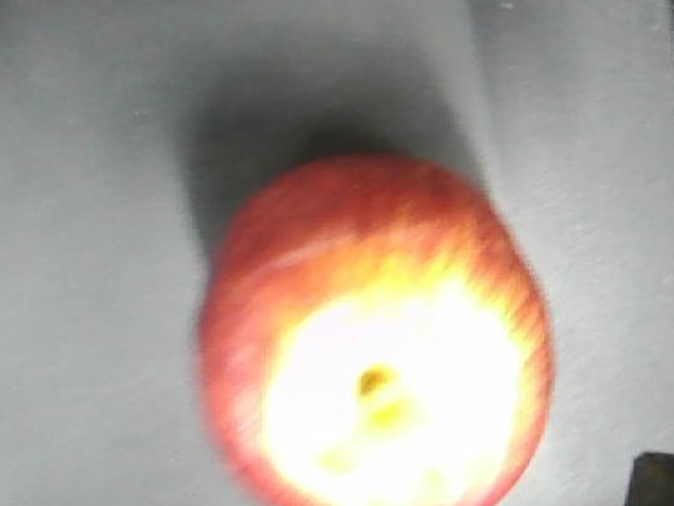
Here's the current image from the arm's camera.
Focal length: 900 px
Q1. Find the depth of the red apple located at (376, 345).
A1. 16.5 centimeters

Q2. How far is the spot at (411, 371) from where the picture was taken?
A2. 16.6 centimeters

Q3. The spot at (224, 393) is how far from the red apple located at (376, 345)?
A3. 3.1 centimeters

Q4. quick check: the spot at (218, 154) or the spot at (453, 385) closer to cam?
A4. the spot at (453, 385)

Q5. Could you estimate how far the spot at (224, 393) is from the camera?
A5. 17.3 centimeters

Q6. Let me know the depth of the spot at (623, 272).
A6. 22.9 centimeters

